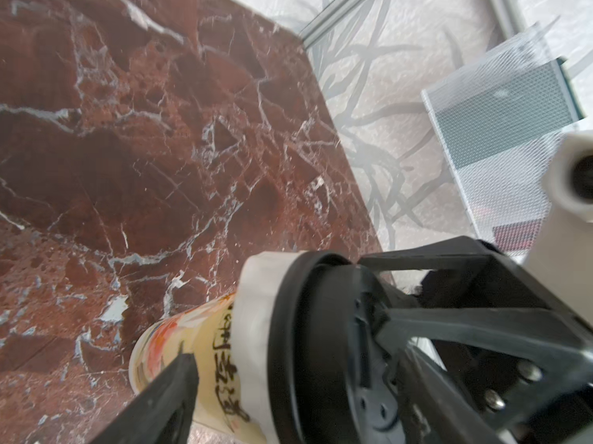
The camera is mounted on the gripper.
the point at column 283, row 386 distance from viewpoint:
8.8 centimeters.
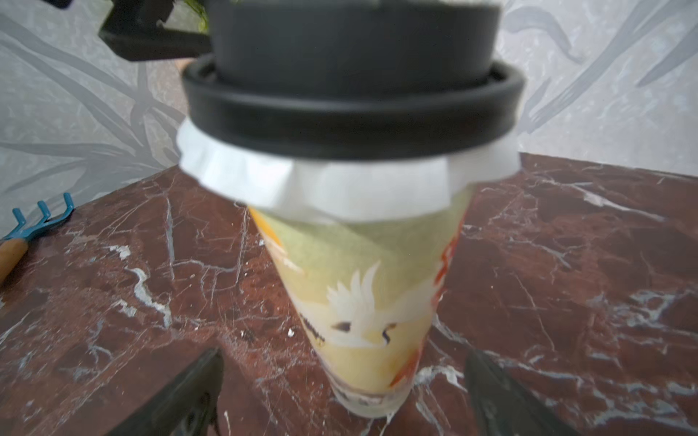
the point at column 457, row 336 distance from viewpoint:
18.5 centimeters.
